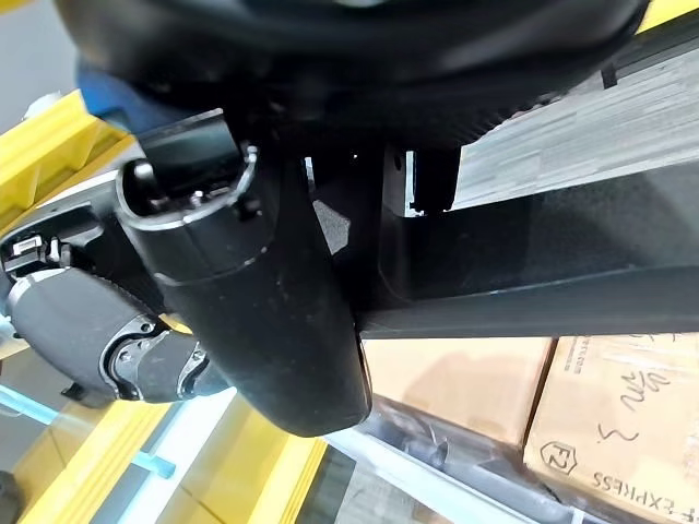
Q1. Would the spot at (x=34, y=191) be more than 150mm from the camera in this shot? Return a boolean.
A1. True

Q2. Would the spot at (x=271, y=250) be more than 100mm from the camera in this shot? Return a boolean.
A2. False

Q3. Would the spot at (x=73, y=368) be more than 200mm from the camera in this shot? Return a boolean.
A3. False

Q4. Would the spot at (x=450, y=242) be more than 100mm from the camera in this shot? Return a boolean.
A4. False

